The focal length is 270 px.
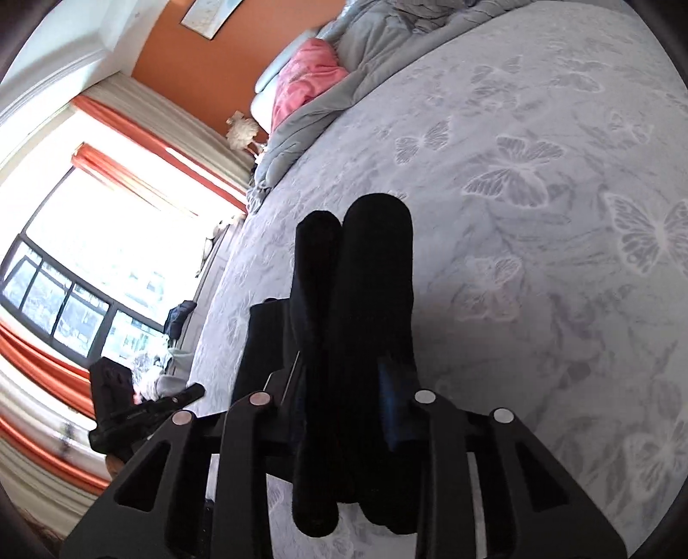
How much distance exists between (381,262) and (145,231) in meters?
2.684

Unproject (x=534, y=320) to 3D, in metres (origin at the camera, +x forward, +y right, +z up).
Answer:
(0.160, 0.144, -0.031)

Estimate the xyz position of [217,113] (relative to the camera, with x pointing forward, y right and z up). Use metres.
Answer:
(1.816, -1.102, 1.462)

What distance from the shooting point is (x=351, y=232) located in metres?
0.135

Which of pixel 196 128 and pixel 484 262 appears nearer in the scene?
pixel 484 262

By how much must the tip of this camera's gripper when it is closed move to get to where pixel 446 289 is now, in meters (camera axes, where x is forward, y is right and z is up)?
(0.107, 0.097, 0.027)

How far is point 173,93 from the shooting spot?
1.584m

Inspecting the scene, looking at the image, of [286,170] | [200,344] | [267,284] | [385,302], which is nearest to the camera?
[385,302]

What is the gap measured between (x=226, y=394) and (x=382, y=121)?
2.378 ft

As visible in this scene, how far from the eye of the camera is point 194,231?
223.4 cm

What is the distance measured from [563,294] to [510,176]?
15.1 centimetres

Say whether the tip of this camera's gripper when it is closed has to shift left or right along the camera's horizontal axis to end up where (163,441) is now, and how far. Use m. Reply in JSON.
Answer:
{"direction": "left", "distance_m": 0.052}

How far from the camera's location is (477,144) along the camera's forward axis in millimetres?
293

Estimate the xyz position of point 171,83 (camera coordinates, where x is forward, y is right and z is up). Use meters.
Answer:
(1.483, -1.507, 1.731)

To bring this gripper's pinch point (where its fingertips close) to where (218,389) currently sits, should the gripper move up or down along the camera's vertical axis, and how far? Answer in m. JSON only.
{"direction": "down", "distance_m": 0.206}

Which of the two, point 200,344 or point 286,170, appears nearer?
point 200,344

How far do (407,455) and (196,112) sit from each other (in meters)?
2.688

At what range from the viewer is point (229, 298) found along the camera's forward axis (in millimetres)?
726

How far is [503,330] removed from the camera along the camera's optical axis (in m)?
0.176

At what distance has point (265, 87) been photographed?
1454mm

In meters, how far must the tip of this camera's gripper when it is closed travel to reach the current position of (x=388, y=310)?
0.033

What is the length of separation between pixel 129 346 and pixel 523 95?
278.7 centimetres

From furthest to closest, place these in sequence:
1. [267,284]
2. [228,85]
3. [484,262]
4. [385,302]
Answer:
[228,85]
[267,284]
[484,262]
[385,302]

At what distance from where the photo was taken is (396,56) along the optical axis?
0.752 meters

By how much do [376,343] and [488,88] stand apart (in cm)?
49.9

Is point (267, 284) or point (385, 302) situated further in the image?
point (267, 284)

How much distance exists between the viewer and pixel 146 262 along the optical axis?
6.523 ft
